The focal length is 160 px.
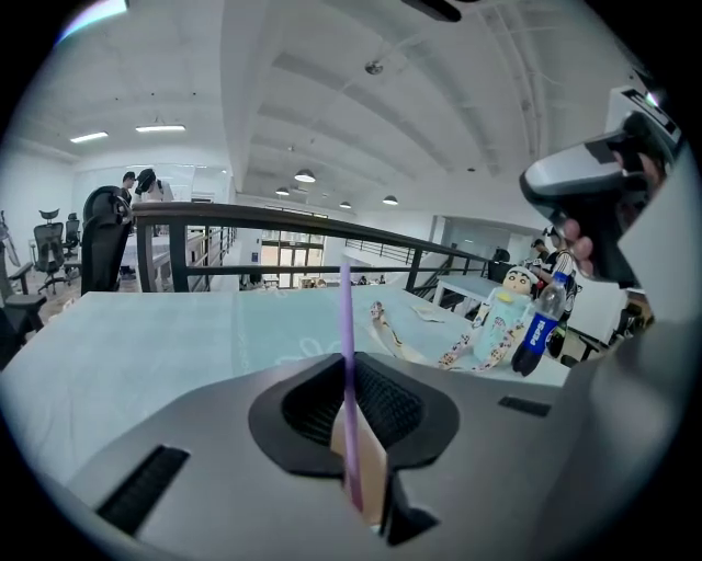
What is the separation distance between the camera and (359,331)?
1.298 feet

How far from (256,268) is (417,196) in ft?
20.788

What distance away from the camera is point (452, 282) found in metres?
1.258

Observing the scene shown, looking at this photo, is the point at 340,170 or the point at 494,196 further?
the point at 340,170

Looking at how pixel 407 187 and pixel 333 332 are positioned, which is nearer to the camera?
pixel 333 332

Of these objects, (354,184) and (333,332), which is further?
(354,184)

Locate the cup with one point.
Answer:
(370, 464)

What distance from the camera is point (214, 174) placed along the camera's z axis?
3.265 metres

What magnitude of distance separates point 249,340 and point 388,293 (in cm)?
56.8

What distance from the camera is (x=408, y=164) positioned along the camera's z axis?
4.649m

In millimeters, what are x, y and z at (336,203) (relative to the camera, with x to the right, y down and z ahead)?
(-641, -3305, 7049)

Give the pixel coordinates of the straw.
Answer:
[346,307]

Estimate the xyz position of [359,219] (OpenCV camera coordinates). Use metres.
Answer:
(0.421, -2.749, 7.704)

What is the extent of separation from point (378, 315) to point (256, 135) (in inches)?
215.86

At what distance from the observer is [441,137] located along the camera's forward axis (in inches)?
114.32

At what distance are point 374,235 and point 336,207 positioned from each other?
6942 mm

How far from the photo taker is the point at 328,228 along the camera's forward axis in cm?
71.7

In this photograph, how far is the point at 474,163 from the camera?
344.7 cm

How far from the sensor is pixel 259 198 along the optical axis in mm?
5668
